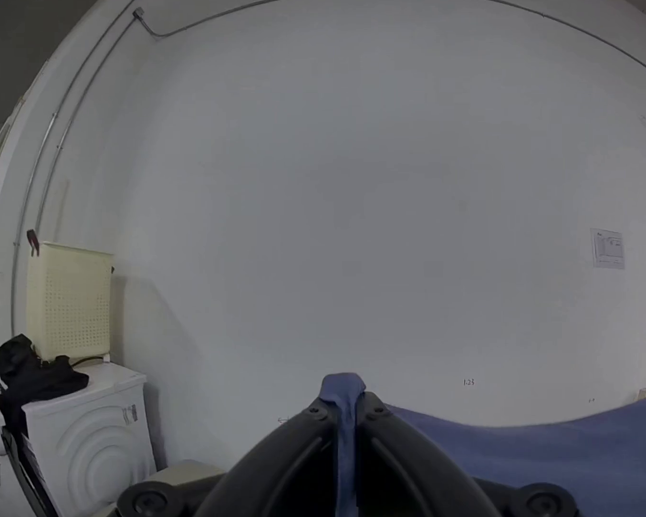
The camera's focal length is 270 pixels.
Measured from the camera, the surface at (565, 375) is 64 centimetres away.
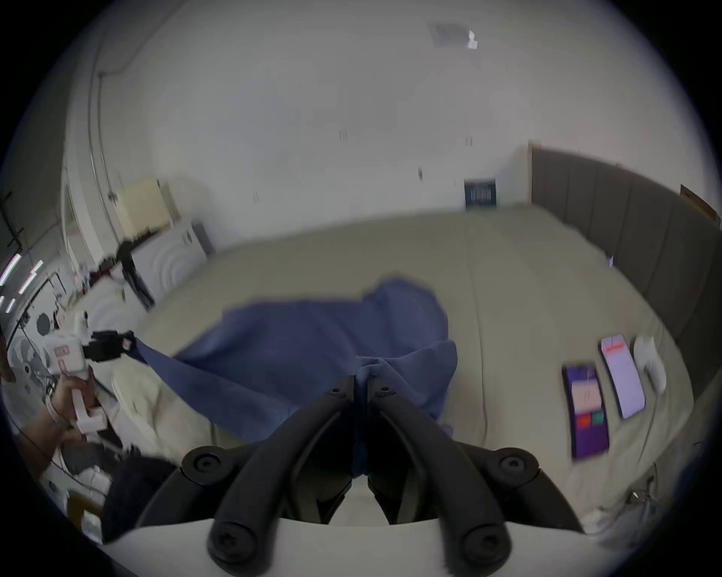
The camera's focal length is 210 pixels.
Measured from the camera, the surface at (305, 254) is 83 centimetres away.
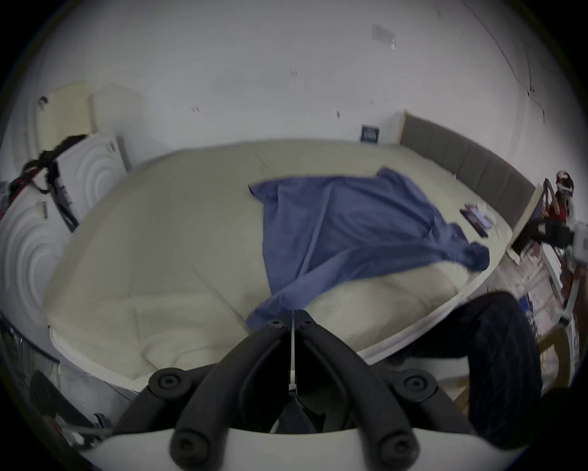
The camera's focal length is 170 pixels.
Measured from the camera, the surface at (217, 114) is 88 centimetres away.
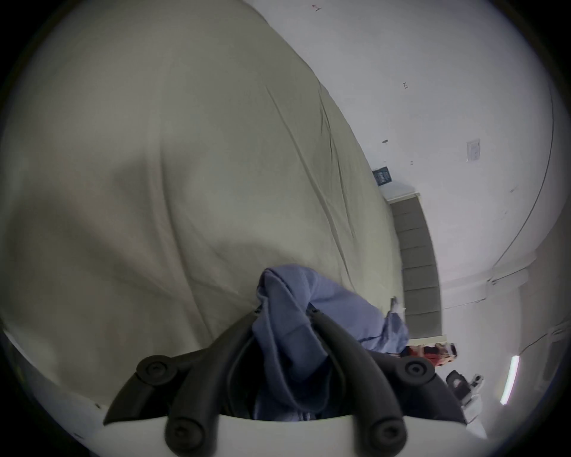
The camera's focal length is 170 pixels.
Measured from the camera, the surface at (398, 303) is 78 centimetres away.
